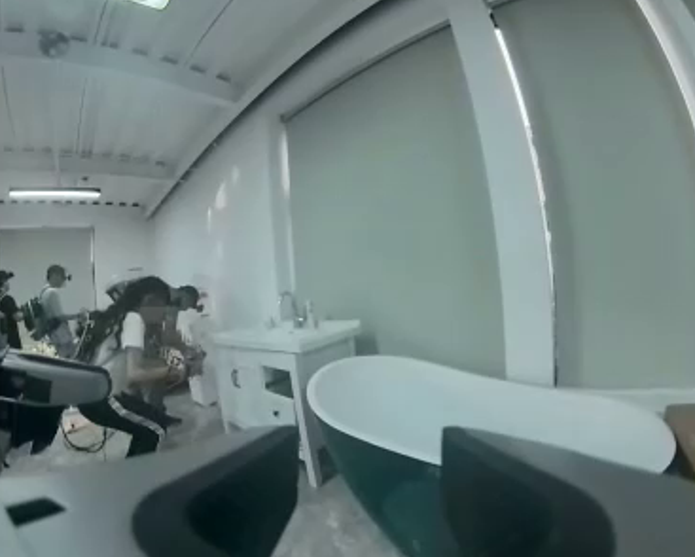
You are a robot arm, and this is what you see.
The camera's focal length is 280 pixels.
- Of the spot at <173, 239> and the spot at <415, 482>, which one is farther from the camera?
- The spot at <173, 239>
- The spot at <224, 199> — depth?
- 2.73m
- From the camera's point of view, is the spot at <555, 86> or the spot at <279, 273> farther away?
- The spot at <279, 273>
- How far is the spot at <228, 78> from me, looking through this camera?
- 2.11m
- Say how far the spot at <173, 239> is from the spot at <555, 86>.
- 4.49m
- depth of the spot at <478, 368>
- 1.36m
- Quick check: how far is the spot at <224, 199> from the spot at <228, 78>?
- 1.14m
